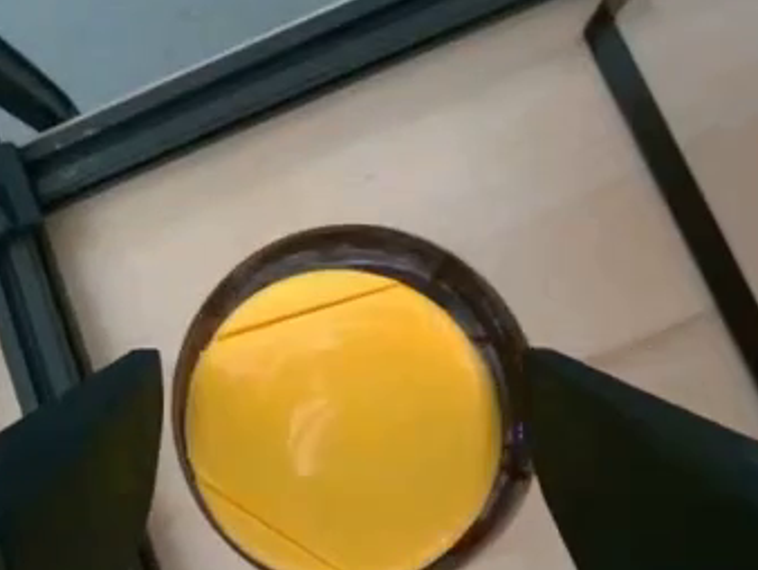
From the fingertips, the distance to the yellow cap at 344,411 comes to 1.1cm.
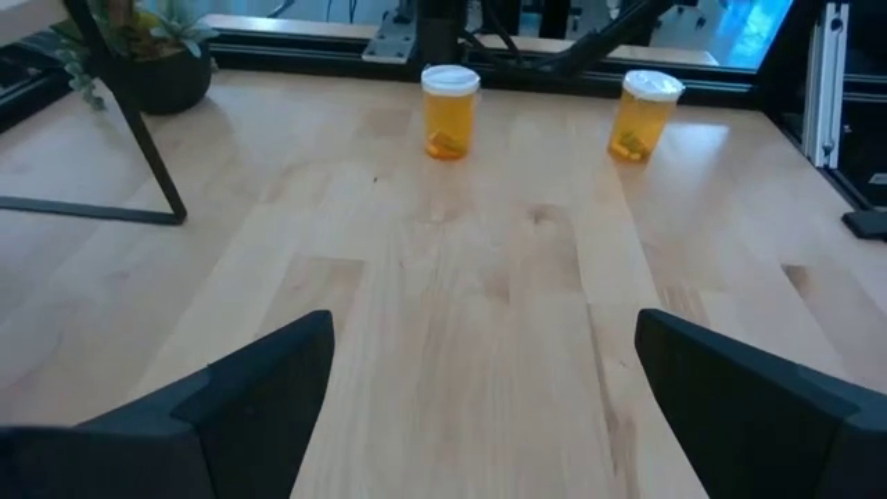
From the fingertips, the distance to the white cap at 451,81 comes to 28.5cm.
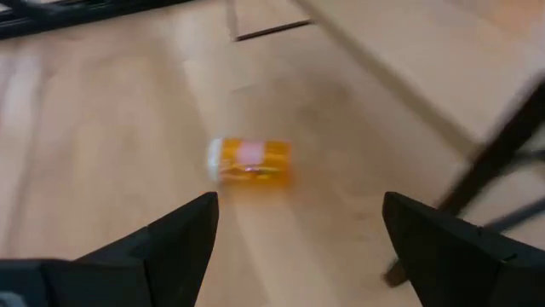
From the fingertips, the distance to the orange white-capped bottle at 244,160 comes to 14.1cm.
